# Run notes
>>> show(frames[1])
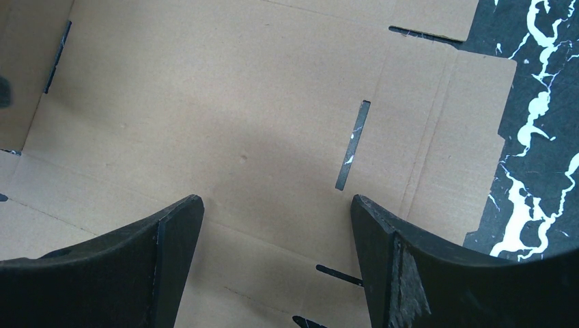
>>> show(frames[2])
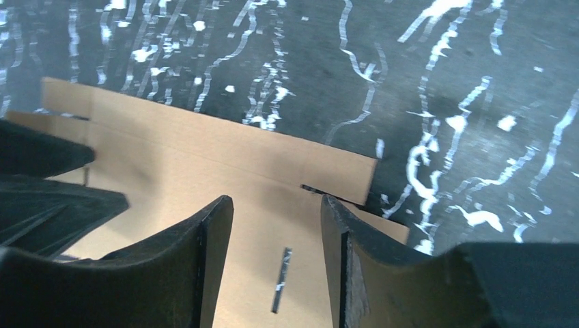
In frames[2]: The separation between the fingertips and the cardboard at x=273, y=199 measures 4.1 centimetres.
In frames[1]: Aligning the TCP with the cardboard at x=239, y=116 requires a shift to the left.
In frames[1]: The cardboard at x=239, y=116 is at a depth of 16.8 centimetres.
